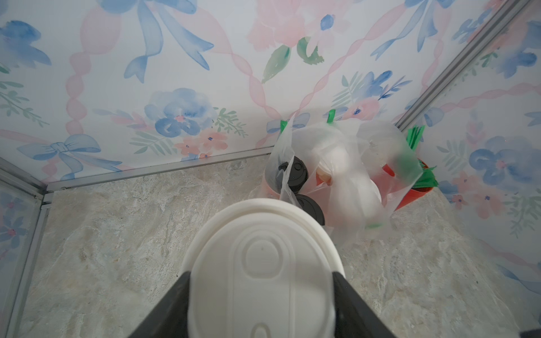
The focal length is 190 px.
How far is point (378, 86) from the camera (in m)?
0.577
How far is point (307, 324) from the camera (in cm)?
8.8
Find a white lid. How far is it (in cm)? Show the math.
Pixel: (243, 268)
Edge pixels: (183, 268), (342, 268)
Span in the image = 342 - 183 = 159 px
True span ≈ 8.0 cm
Depth = focal length · true span / span in the image = 190 · 8.0 / 159 = 9.6 cm
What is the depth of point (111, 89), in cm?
36.3
